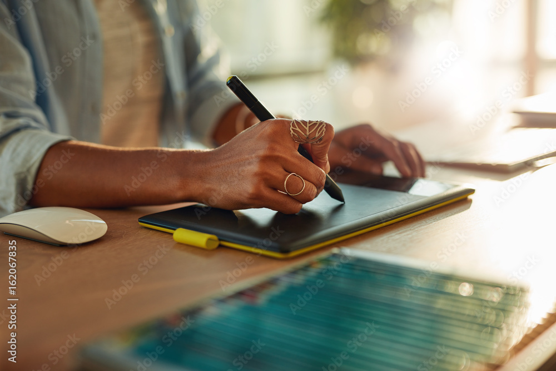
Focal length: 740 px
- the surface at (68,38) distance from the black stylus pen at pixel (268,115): 38.2 cm
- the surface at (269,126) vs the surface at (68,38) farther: The surface at (68,38)
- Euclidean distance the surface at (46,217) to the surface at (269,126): 18.6 cm
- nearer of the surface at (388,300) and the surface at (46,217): The surface at (388,300)
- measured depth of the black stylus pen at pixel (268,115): 61.5 cm
